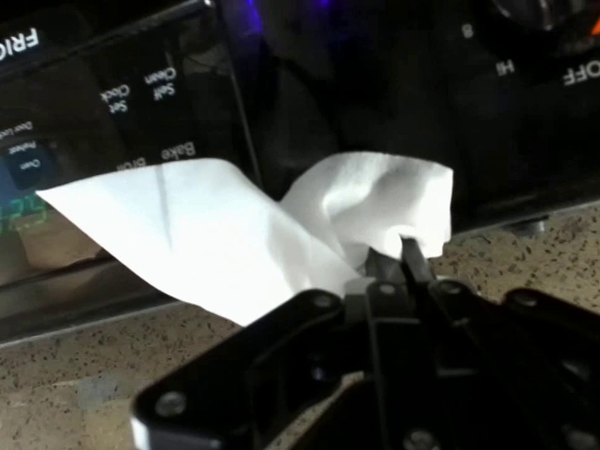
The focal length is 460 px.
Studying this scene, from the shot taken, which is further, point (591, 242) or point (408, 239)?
point (591, 242)

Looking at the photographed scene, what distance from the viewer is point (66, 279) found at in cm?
20.8

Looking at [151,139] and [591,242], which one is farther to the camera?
[591,242]

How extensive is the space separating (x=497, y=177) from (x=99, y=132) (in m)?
0.165

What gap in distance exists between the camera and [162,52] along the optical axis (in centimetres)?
19.4

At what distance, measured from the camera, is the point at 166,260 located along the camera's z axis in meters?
0.176

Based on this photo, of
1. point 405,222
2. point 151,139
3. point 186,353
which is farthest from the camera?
point 186,353

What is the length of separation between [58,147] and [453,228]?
0.569ft

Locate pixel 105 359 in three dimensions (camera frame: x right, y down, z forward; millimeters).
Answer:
(-135, 94, 322)

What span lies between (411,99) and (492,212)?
51mm

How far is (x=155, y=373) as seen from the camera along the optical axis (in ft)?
1.008

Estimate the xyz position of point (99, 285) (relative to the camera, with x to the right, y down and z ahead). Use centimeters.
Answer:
(-8.9, 2.7, 20.5)

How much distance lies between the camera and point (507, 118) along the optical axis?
0.161m

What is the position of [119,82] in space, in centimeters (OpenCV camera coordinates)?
(-7.8, -6.2, 20.0)

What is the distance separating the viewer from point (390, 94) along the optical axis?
0.173 meters

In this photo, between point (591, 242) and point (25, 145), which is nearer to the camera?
point (25, 145)

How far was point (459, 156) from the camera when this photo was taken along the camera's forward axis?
167 mm

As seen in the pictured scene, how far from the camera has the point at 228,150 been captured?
0.187 m

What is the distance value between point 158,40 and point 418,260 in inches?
5.54

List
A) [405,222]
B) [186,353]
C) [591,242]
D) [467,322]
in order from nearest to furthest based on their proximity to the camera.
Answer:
[467,322]
[405,222]
[591,242]
[186,353]

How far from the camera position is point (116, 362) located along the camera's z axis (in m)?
0.319

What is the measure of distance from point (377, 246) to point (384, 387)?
0.081 metres

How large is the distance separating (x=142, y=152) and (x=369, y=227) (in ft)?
0.339
